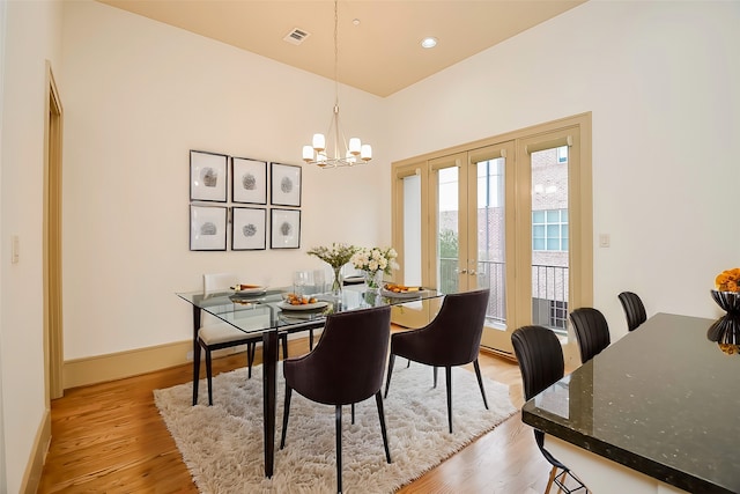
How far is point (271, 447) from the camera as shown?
1.84 m

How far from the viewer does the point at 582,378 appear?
1031 millimetres

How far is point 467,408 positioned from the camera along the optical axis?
8.39 feet

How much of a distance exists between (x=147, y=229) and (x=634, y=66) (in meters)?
4.48

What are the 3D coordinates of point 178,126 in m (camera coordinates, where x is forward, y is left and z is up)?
(3.45, 1.90, 1.20)

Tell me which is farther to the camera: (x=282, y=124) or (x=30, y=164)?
(x=282, y=124)

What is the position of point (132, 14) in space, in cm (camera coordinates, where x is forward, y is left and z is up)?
(320, 219, 214)

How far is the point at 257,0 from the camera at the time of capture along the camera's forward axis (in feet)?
9.98

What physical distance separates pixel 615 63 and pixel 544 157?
0.92 meters

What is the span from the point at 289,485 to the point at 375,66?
424cm

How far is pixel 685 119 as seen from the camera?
8.45ft

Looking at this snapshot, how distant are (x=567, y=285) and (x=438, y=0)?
2848 mm

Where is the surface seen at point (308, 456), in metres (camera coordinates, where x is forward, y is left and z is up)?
(2.01, 0.36, -1.21)

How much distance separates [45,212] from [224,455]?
1.96 m

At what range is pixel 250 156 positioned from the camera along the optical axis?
390 cm

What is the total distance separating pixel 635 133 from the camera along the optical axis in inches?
111

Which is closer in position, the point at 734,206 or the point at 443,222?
the point at 734,206

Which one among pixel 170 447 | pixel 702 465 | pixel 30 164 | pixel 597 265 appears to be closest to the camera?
pixel 702 465

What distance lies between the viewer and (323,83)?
454 centimetres

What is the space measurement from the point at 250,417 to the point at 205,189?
90.3 inches

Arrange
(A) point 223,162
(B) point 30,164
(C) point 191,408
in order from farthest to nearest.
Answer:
(A) point 223,162 → (C) point 191,408 → (B) point 30,164

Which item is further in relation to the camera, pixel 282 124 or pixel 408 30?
pixel 282 124

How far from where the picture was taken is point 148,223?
329 centimetres
